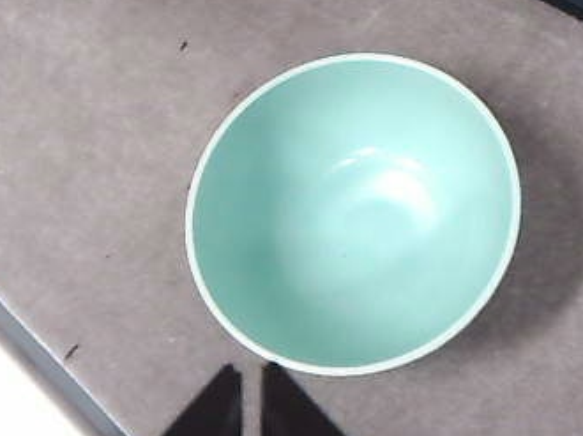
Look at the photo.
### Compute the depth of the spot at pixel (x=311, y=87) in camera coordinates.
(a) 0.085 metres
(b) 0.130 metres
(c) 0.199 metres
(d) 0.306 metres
(d)

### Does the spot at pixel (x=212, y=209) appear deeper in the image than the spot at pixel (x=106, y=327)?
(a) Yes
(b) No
(b)

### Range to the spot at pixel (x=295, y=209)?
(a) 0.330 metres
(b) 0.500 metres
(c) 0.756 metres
(a)

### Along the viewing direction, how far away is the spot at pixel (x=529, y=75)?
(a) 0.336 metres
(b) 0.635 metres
(a)

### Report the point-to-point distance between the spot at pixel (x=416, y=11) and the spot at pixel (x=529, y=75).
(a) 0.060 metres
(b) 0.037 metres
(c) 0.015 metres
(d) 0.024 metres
(a)

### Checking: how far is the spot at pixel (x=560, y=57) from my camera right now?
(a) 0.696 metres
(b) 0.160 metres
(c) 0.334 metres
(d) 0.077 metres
(c)

